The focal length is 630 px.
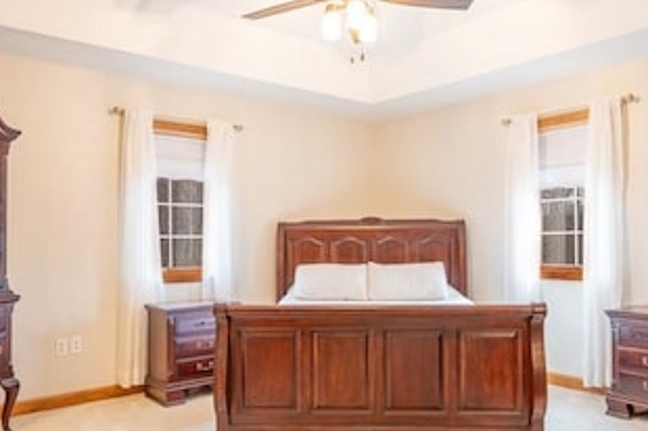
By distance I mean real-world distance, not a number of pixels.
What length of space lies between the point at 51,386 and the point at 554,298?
13.1 feet

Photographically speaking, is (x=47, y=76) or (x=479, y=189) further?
(x=479, y=189)

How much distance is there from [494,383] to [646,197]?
2200mm

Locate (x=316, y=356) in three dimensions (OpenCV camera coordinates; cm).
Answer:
(-4, 78, 339)

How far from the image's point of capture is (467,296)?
5.72m

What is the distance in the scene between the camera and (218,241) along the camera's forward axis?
5.38m

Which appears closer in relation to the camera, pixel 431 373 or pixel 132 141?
pixel 431 373

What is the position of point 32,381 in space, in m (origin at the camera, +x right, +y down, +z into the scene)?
(-2.08, 1.20, 4.46)

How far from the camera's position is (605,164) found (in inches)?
184

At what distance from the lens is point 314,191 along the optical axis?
6.28 metres

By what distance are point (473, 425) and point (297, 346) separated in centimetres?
104

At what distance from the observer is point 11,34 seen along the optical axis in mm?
4105

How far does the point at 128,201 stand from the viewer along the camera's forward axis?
4895 mm

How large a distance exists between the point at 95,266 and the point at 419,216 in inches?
122

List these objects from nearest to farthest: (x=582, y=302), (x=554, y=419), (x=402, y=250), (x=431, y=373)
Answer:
(x=431, y=373)
(x=554, y=419)
(x=582, y=302)
(x=402, y=250)

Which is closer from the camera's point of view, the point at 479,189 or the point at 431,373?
the point at 431,373

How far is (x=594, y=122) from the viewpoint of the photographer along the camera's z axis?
476cm

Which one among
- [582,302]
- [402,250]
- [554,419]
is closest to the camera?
[554,419]

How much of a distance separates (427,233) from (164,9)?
2.89m

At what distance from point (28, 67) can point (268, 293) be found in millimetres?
2698

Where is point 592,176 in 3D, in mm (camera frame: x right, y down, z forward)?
(2044, -281, 4738)

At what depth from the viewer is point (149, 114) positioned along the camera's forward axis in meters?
5.04

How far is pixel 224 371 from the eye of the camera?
3400 mm
